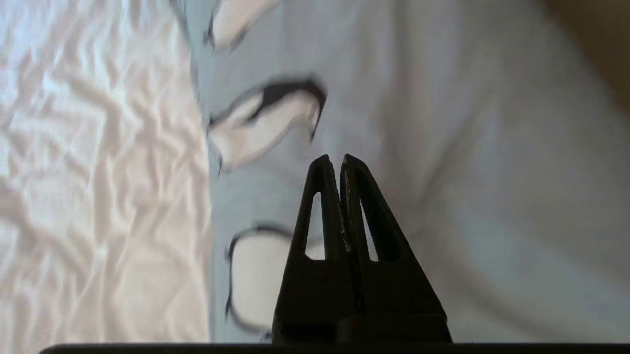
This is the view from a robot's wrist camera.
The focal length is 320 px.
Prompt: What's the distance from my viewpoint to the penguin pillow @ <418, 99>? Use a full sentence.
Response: The camera sees the penguin pillow @ <418, 99> at a depth of 17.8 cm.

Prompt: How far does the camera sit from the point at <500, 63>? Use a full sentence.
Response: The range from the camera to the point at <500, 63> is 17.5 cm.

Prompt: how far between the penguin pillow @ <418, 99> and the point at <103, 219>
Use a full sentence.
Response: Going straight from the penguin pillow @ <418, 99> to the point at <103, 219> covers 41.4 cm.

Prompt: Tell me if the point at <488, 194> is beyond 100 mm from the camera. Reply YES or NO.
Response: YES

